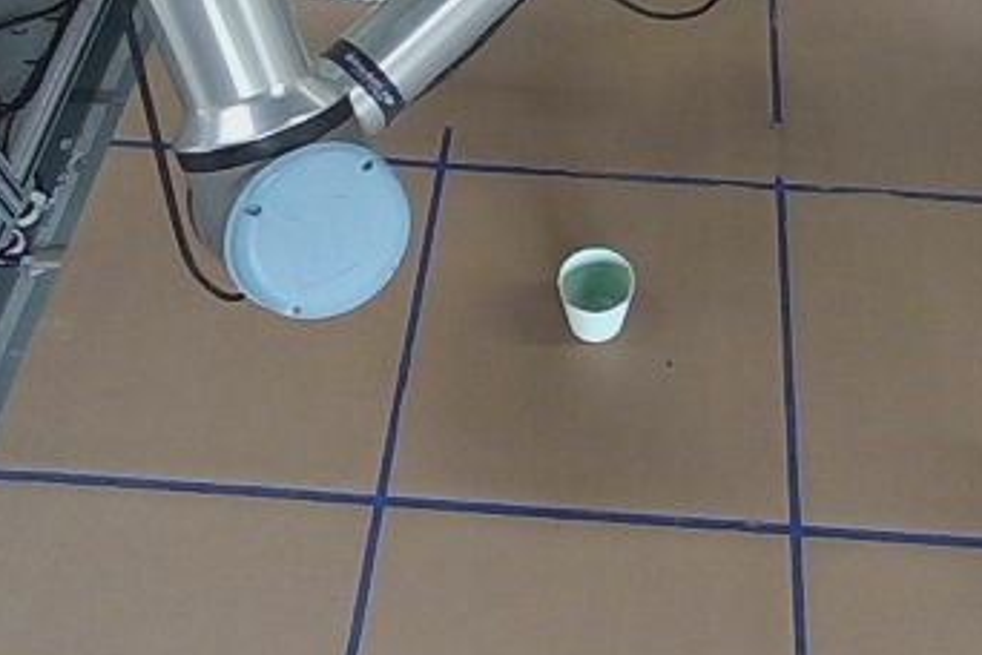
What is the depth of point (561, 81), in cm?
133.8
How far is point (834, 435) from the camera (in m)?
1.064
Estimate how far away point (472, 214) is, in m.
1.219
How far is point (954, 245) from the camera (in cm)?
119.9
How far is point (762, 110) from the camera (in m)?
1.304
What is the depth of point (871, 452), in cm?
105.5
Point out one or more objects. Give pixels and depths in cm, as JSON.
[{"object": "green plastic cup", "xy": [595, 282], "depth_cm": 112.5}]
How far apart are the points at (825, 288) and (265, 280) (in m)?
0.692
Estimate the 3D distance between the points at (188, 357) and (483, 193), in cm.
36.6
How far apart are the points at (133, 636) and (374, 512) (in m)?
0.233
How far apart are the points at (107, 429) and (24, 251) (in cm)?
126.2
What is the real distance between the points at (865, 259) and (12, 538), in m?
0.911
